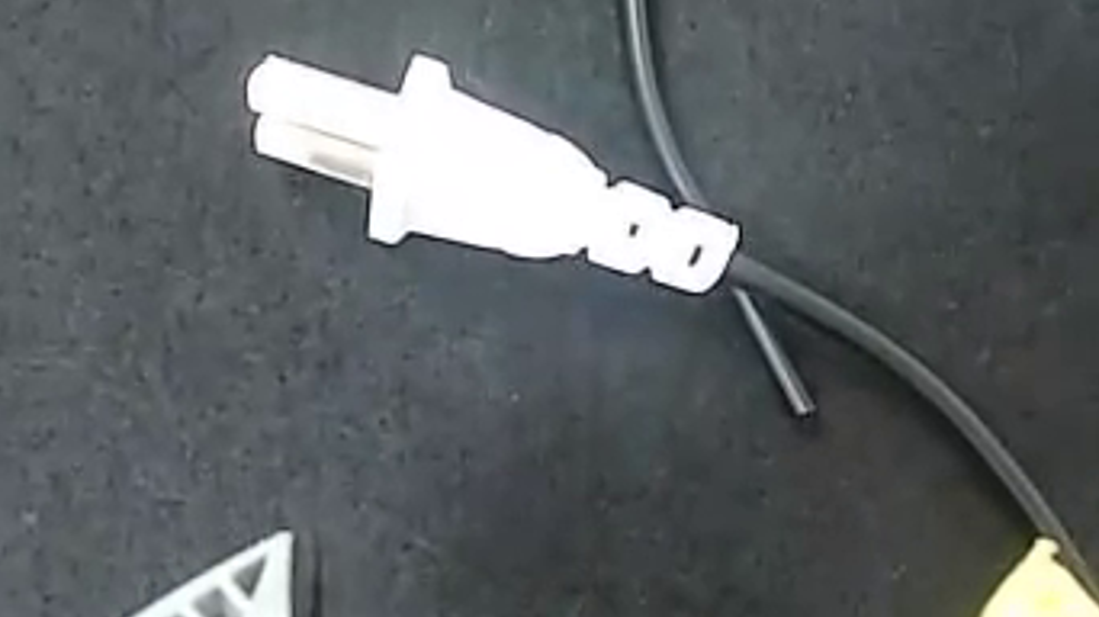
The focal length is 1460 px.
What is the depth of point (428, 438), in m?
0.17
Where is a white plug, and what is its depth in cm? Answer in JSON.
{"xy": [451, 165], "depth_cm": 15.4}
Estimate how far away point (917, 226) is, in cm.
16.8
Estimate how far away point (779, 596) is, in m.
0.16
